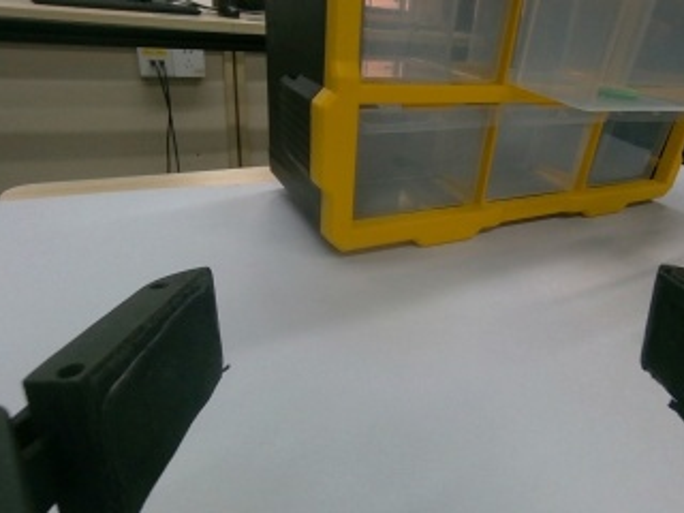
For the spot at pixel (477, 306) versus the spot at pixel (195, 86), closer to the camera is the spot at pixel (477, 306).
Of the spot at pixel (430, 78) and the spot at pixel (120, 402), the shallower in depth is the spot at pixel (120, 402).
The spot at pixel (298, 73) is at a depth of 0.332 metres.
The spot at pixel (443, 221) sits 0.354 metres from the camera.
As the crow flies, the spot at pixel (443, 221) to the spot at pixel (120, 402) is 0.313 metres.
